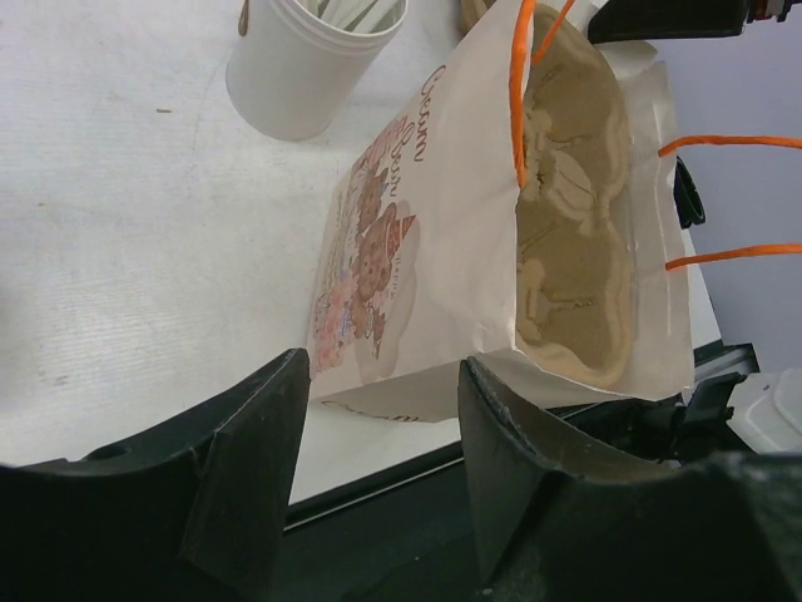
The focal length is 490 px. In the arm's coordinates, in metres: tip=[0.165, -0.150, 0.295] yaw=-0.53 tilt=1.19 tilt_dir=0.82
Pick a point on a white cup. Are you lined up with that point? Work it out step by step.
White cup: at (296, 68)
Spot straight below the gripper: (224, 401)
Offset right in the picture ≈ 0.012 m
Offset up in the picture ≈ 0.242 m
Picture right, in the arm's axes = (cos(yaw), sin(yaw)) = (cos(-0.53), sin(-0.53)) = (0.863, -0.506)
Picture up, in the arm's axes = (-sin(yaw), cos(yaw)) = (0.506, 0.863)
Move = offset right × picture right + offset up × picture up = 0.012 × (0.863, -0.506) + 0.242 × (0.506, 0.863) = (0.133, 0.203) m
Goal = tip + move = (0.165, -0.150) + (0.133, 0.203) = (0.298, 0.053) m
Length of the move = √(0.133² + 0.203²) = 0.243 m
Lined up (within 0.02 m)? 0.243 ≥ 0.02, so no
